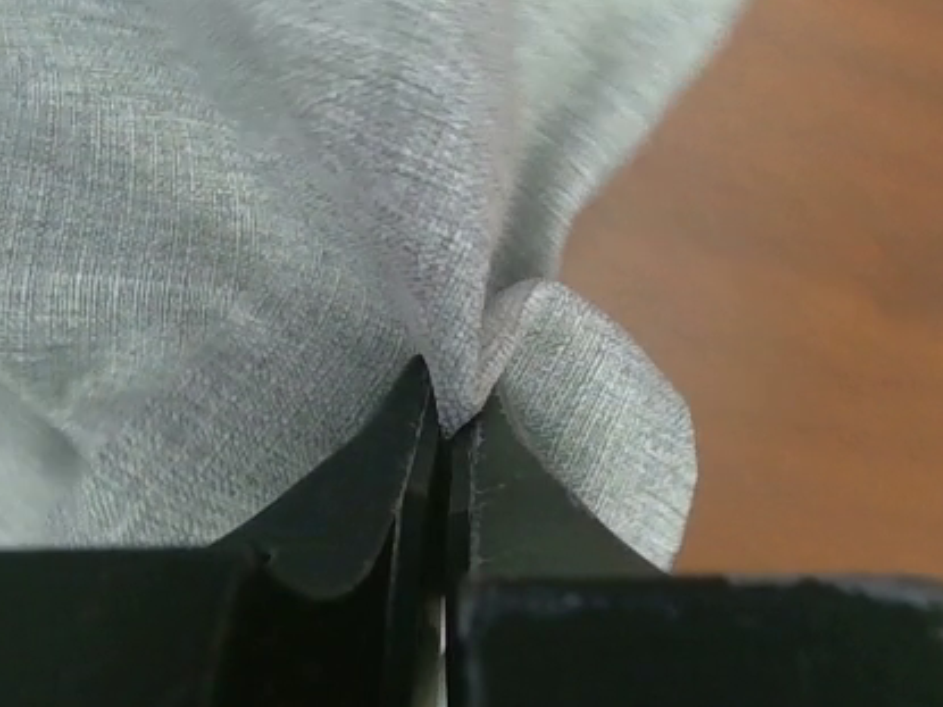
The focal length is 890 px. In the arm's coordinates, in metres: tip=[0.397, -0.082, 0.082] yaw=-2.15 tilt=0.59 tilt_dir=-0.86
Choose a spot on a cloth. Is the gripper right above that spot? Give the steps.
Cloth: at (226, 23)
Where the gripper would land: (413, 256)
Error right in the picture ~ -0.035 m
Error up in the picture ~ 0.057 m
Picture right, in the arm's axes = (cos(yaw), sin(yaw)) = (cos(-2.15), sin(-2.15)) = (-0.547, -0.837)
Picture up, in the arm's axes = (-sin(yaw), cos(yaw)) = (0.837, -0.547)
Move = error right * picture right + error up * picture up = -0.035 * (-0.547, -0.837) + 0.057 * (0.837, -0.547) = (0.067, -0.002) m
Target = tip + move = (0.397, -0.082) + (0.067, -0.002) = (0.464, -0.084) m
Distance to move = sqrt(0.067**2 + (-0.002)**2) = 0.067 m
Lined up (within 0.02 m)? 0.067 >= 0.02, so no
